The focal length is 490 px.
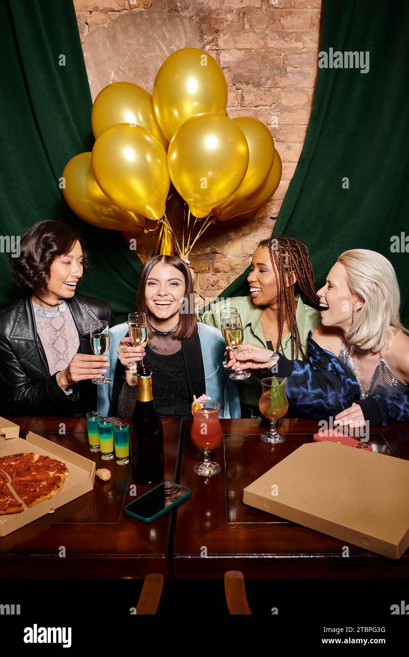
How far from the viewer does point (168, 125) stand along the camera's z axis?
235 centimetres

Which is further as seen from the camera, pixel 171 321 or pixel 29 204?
pixel 29 204

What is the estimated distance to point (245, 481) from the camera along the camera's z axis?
136cm

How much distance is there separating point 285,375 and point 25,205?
1.88 meters

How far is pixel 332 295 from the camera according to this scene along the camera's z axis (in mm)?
2141

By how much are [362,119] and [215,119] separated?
1.11 meters

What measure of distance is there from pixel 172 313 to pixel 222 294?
2.75 ft

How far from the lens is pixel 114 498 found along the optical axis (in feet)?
4.25

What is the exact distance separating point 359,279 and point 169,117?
115cm

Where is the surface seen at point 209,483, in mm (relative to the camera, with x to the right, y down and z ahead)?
(15, 426, 1362)

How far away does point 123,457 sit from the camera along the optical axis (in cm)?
147

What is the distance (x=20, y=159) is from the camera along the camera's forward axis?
111 inches

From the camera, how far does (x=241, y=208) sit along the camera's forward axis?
2662 millimetres

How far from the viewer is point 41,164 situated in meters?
2.83

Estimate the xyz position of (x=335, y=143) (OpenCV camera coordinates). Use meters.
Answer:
(0.74, -1.04, 2.78)

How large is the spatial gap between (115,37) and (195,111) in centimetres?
100

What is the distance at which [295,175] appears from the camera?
2.84 metres

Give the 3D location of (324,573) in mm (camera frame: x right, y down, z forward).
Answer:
(267, 543, 1098)

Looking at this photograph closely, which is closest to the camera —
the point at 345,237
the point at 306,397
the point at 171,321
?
the point at 306,397

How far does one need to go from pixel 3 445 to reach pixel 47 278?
979mm

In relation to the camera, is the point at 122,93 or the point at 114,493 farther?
the point at 122,93

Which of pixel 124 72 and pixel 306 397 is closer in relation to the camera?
pixel 306 397

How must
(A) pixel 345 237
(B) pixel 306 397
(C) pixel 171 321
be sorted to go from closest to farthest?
(B) pixel 306 397 < (C) pixel 171 321 < (A) pixel 345 237
